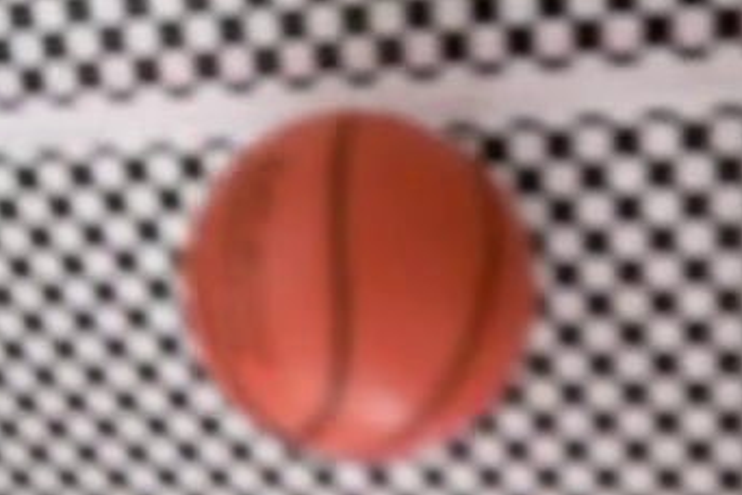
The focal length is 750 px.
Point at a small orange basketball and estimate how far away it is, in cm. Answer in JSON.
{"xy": [354, 281], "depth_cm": 10.7}
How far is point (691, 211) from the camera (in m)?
0.156
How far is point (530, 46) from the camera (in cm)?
14.9
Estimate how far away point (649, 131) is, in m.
0.150
